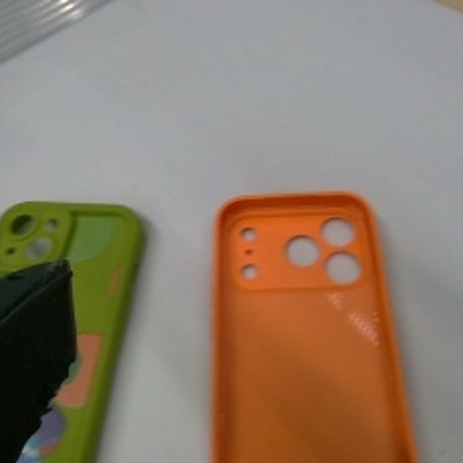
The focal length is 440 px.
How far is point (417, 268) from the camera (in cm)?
20.1
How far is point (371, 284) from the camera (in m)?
0.197
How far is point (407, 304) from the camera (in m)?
0.193
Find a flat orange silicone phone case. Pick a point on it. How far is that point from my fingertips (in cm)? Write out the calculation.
Where the fingertips would meet: at (278, 267), depth ≈ 11.2 cm
Flat orange silicone phone case: at (311, 333), depth ≈ 18.9 cm
Ahead = object depth − fingertip depth = 18.9 − 11.2 = 7.7 cm
Right of the fingertips ≈ 2.0 cm
Down from the fingertips ≈ 3.3 cm
Total distance = √(ahead² + right² + down²) = √(7.7² + 2.0² + 3.3²) = 8.6 cm
